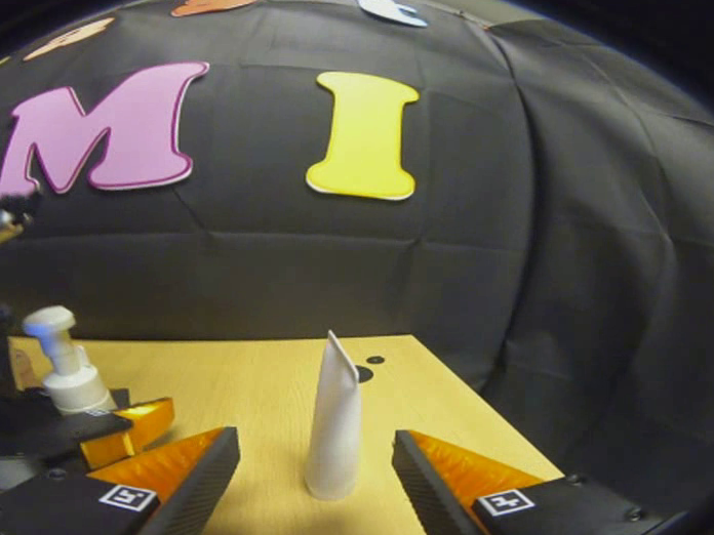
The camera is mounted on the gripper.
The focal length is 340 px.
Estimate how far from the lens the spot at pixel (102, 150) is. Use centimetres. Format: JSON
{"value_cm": 33.5}

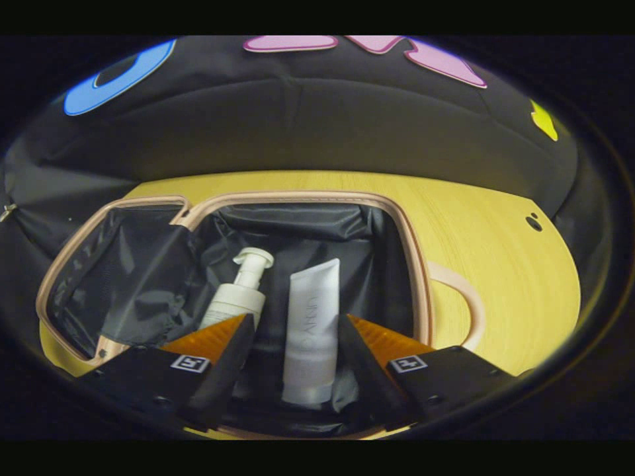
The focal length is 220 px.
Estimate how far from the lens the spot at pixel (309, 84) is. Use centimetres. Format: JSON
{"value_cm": 23.6}

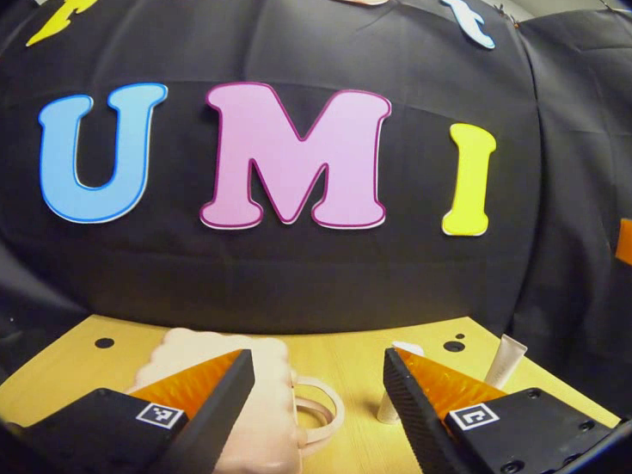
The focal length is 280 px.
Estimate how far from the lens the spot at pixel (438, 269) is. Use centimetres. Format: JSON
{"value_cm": 62.5}

